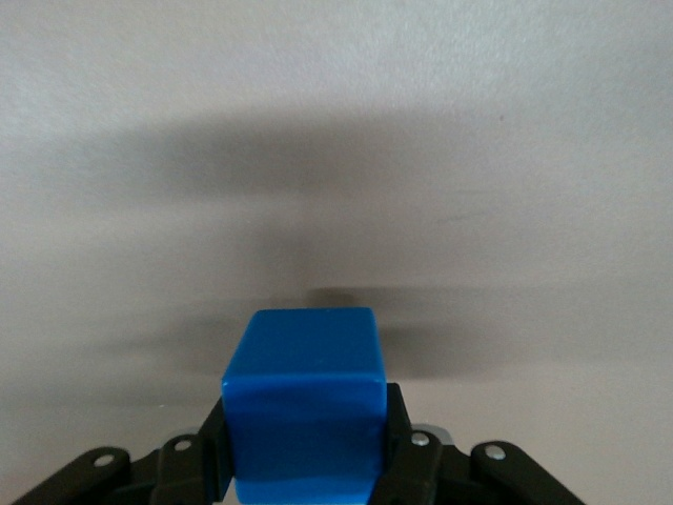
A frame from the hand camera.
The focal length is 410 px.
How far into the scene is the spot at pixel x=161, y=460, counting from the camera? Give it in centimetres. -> 10.7 cm
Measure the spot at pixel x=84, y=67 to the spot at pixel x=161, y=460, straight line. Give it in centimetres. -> 14.7 cm
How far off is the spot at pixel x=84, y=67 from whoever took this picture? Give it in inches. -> 6.2 in
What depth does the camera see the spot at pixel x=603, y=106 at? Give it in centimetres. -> 15.3 cm
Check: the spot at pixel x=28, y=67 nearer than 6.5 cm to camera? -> No
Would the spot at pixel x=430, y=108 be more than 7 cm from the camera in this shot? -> Yes
